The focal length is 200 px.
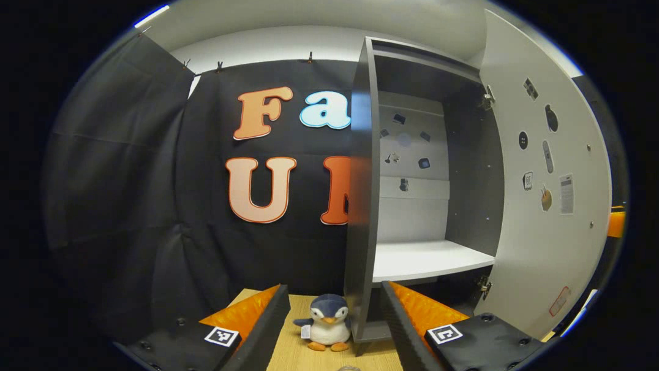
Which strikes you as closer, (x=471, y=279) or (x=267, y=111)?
(x=471, y=279)

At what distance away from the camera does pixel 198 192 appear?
2.545 ft

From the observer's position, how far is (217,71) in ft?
2.718

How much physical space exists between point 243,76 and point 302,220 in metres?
0.918

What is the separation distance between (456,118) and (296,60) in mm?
875

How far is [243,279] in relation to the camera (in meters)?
0.769

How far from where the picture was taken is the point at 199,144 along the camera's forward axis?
0.789 meters

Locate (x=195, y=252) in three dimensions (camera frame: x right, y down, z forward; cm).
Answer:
(-63.9, 34.4, 72.2)

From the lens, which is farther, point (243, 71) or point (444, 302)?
point (243, 71)

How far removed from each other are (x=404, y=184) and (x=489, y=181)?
0.297 metres

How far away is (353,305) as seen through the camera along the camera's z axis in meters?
0.411

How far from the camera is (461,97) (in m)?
0.533

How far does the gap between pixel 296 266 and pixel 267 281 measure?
0.570 feet

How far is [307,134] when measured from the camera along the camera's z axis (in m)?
0.835

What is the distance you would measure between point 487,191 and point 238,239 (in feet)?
3.150

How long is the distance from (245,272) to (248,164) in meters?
0.555

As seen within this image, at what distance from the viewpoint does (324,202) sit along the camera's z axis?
2.569 feet

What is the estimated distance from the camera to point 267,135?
830 mm

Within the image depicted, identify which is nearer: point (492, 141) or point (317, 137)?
point (492, 141)

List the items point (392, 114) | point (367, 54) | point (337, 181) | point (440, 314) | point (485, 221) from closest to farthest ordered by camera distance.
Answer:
point (440, 314) < point (367, 54) < point (485, 221) < point (392, 114) < point (337, 181)

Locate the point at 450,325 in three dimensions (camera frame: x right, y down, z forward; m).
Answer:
(0.061, 0.079, 0.060)

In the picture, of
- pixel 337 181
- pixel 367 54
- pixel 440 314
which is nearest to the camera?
pixel 440 314

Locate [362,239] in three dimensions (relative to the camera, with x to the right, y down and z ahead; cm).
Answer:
(6.7, 12.6, 39.2)
